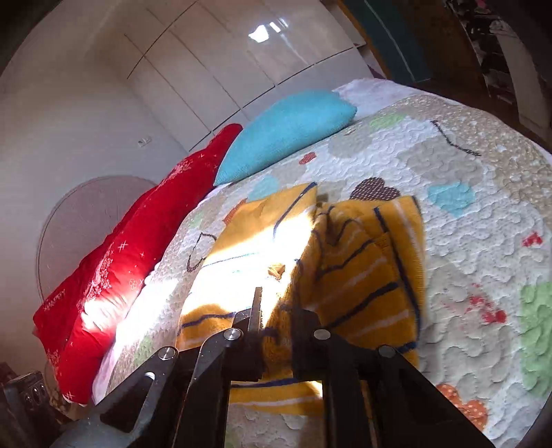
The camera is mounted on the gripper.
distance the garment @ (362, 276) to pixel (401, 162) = 20.9 centimeters
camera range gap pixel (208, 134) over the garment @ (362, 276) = 192.5 centimeters
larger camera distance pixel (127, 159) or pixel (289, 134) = pixel (127, 159)
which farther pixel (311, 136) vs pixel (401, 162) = pixel (311, 136)
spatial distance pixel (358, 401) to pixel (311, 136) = 51.3 centimeters
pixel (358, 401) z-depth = 4.3 centimeters
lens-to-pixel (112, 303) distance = 48.2 centimeters
